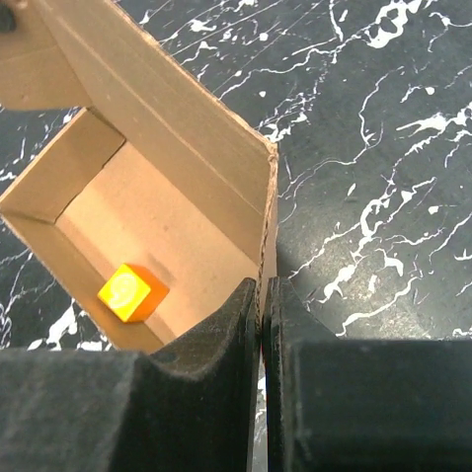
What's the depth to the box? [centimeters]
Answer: 29.4cm
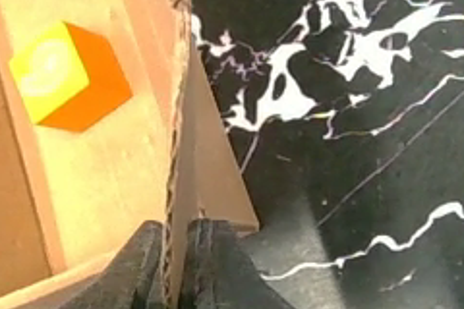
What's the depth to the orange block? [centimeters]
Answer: 27.2cm
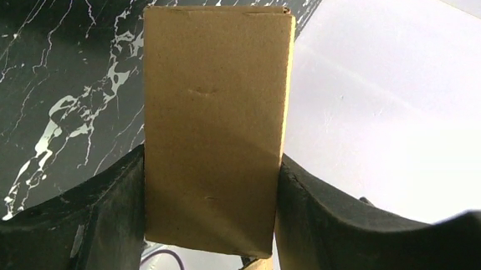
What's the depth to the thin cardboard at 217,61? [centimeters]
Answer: 10.8cm
